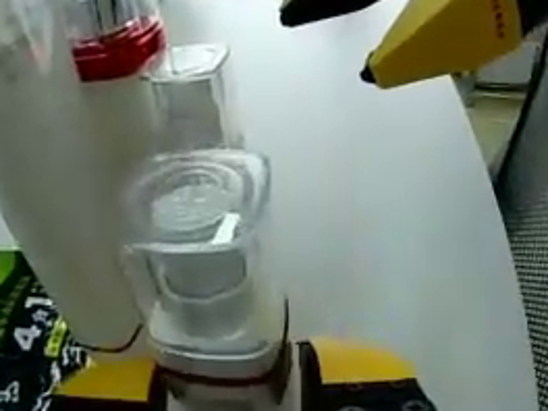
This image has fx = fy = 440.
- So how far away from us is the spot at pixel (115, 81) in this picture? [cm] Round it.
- 13 cm
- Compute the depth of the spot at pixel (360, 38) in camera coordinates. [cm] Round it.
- 50 cm
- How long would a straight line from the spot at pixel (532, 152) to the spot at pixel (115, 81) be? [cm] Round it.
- 23 cm
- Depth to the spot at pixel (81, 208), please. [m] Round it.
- 0.12 m
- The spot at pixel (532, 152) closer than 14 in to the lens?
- yep
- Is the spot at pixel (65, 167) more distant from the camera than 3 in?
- yep
